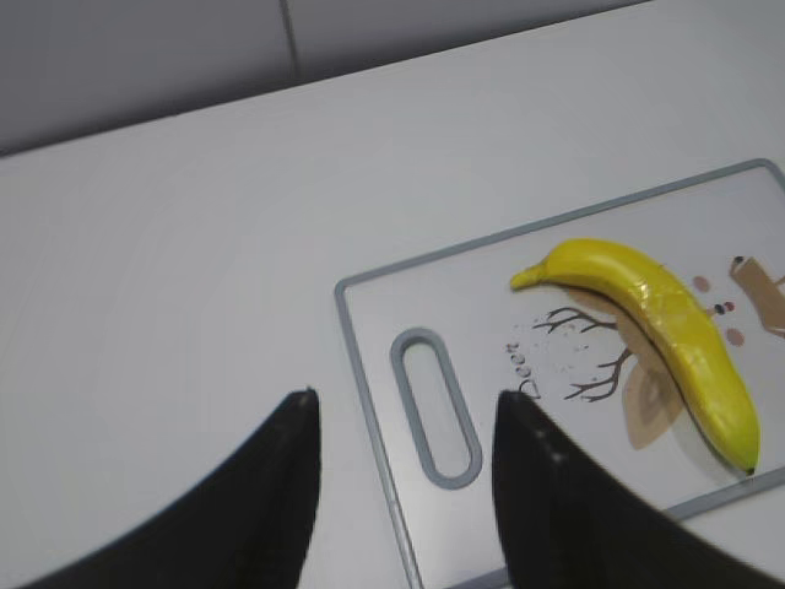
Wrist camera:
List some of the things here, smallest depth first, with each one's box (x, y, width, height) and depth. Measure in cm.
- yellow banana: [510, 239, 250, 235]; 38.2 cm
- white cutting board: [336, 161, 449, 428]; 45.5 cm

